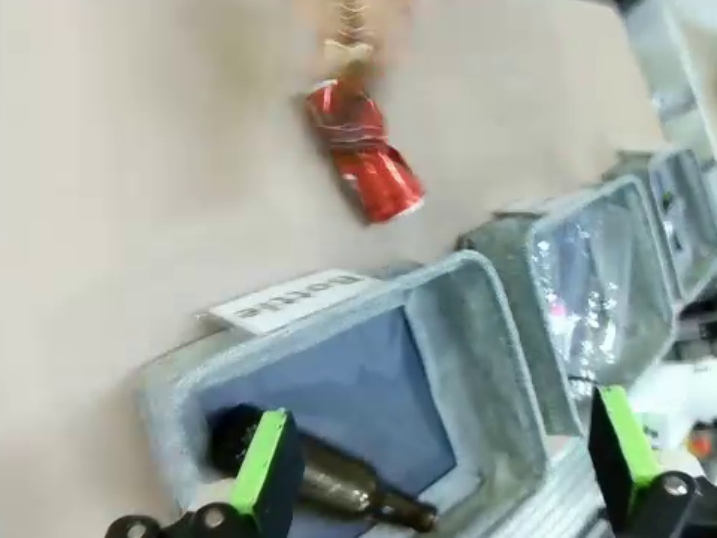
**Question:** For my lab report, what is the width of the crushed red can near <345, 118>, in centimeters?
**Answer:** Approx. 5.0 centimeters

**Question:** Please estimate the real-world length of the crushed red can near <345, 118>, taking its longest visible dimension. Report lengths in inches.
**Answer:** Approx. 5.0 inches

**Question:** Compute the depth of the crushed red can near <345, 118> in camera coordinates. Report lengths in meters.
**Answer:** Approx. 0.425 meters

